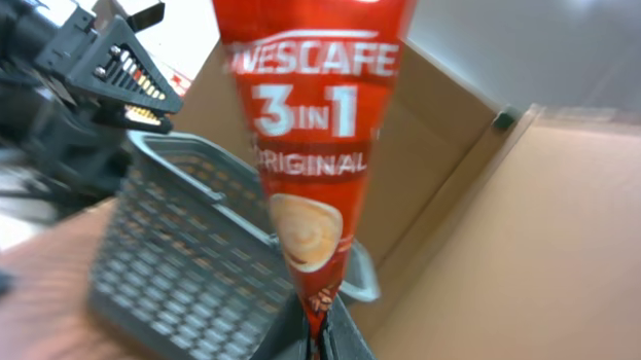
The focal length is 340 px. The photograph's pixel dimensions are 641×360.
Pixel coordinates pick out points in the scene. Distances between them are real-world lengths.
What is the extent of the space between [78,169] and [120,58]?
5.527 ft

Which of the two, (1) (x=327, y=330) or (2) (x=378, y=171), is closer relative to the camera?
(1) (x=327, y=330)

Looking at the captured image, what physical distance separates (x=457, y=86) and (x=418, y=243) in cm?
44.2

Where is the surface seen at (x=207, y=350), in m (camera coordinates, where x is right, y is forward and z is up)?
(-0.169, 0.491, -0.254)

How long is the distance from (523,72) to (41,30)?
2.41 metres

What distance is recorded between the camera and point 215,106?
2.820ft

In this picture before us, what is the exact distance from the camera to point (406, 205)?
93.9cm

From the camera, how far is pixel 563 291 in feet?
1.88

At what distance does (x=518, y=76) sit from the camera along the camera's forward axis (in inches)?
81.97

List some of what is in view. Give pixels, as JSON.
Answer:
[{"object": "sachet", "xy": [313, 150]}]

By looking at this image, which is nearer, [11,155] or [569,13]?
[11,155]

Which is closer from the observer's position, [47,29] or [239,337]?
[47,29]

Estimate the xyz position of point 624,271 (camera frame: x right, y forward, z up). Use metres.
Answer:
(0.462, 0.511, -0.139)

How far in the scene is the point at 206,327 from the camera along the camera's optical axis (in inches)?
19.04

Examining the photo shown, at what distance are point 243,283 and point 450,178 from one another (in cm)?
67.6

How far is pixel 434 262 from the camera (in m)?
0.93

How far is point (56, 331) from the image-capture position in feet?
1.46

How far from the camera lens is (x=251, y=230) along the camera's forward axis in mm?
437
